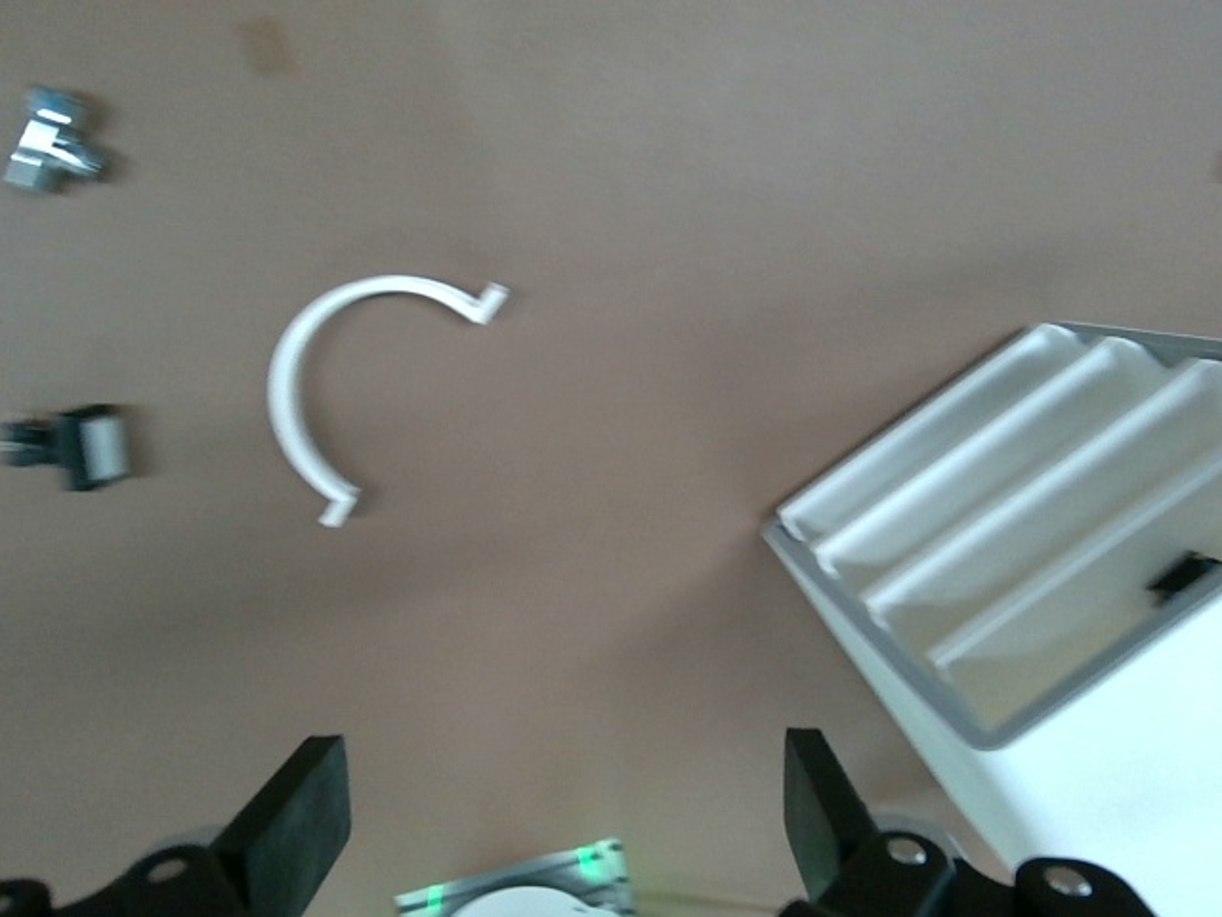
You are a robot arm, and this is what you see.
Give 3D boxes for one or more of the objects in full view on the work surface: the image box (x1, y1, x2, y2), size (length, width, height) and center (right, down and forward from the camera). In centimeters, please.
white curved plastic part: [267, 275, 508, 527]; [19.4, 9.8, 2.0]; [-16.6, -5.8, 48.8] cm

